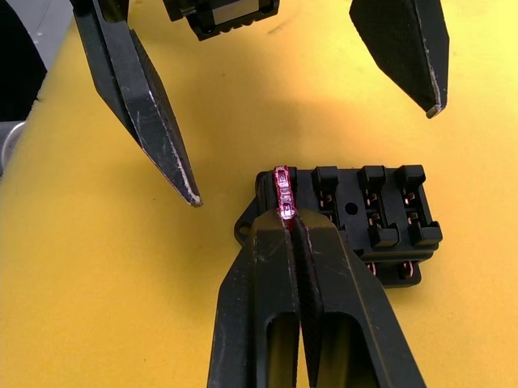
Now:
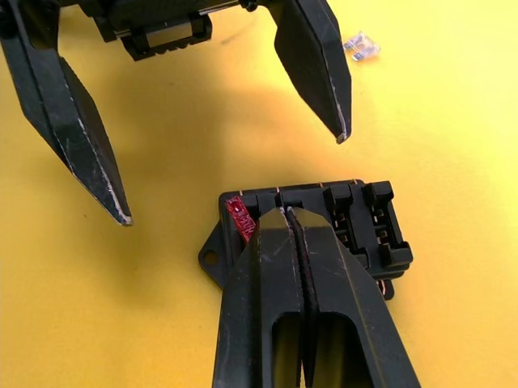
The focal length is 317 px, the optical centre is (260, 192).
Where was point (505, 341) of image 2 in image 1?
out of view
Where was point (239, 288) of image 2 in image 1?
on the gripper
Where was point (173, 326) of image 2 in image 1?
hidden
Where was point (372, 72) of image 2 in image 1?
hidden
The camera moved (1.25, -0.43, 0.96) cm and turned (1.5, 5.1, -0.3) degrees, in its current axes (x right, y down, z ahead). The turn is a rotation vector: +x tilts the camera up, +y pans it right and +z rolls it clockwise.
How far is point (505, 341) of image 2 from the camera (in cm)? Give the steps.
Same point in image 1: out of view, so can't triangulate
Depth ≈ 12.6 cm
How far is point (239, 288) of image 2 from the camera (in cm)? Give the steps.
Same point in image 1: it moves with the camera, so can't triangulate
Depth ≈ 6.4 cm
